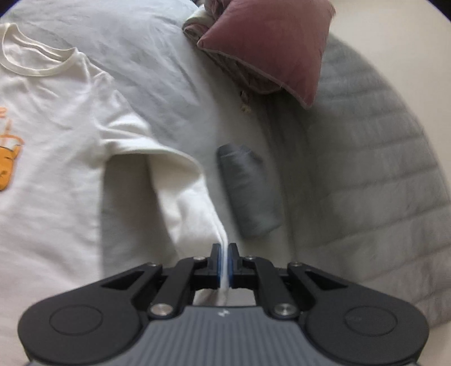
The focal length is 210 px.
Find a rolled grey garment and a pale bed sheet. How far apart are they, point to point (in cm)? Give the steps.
Rolled grey garment: pixel (248, 191), depth ≈ 40.0 cm
Pale bed sheet: pixel (158, 56), depth ≈ 38.0 cm
Gap across the image ≈ 36.4 cm
Depth gap = 40.0 - 38.0 = 2.0 cm
Total distance = sqrt(gap across the image^2 + depth gap^2) = sqrt(36.4^2 + 2.0^2) = 36.5 cm
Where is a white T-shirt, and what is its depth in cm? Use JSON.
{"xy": [56, 135], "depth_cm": 17.4}
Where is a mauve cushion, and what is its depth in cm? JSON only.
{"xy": [271, 45], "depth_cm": 47.3}
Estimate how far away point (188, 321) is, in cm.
5.6
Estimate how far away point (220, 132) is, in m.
0.478
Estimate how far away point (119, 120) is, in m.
0.253
